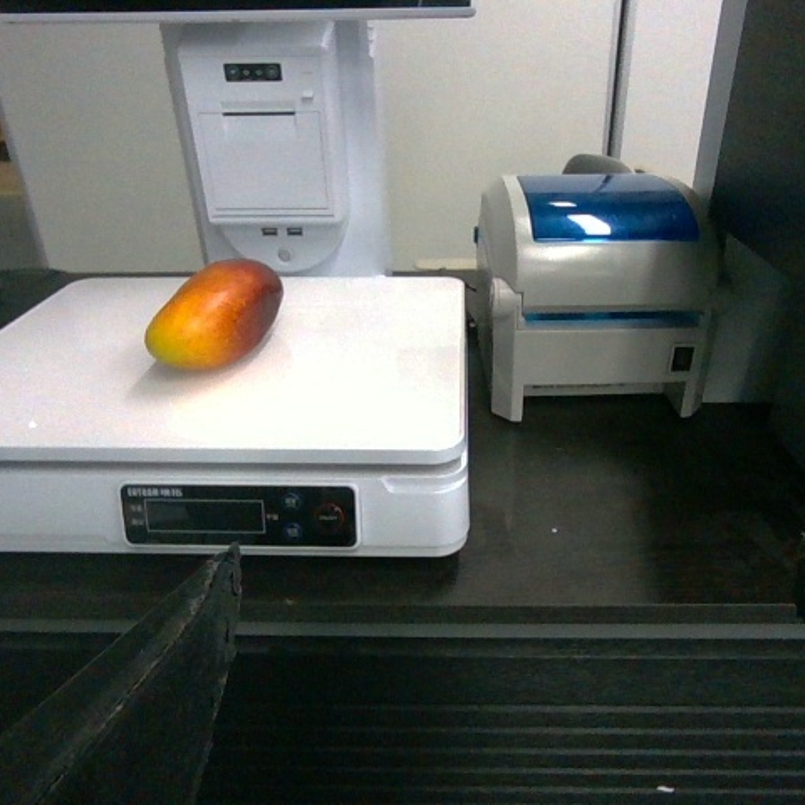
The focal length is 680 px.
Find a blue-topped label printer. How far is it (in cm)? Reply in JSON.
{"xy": [596, 260], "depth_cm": 49.0}
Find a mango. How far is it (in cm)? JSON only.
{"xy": [220, 314], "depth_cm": 42.2}
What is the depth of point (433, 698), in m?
0.415
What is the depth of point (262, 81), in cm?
55.6
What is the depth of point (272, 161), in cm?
58.9
